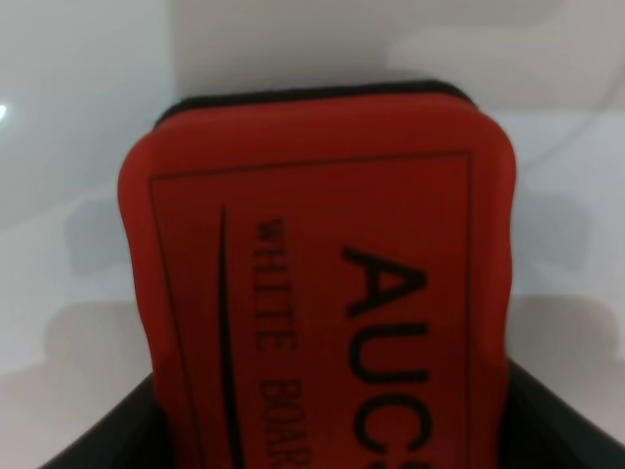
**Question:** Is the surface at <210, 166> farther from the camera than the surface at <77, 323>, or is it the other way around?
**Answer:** The farther one is the surface at <77, 323>.

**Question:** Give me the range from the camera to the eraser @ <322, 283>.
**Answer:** Depth: 0.082 m.

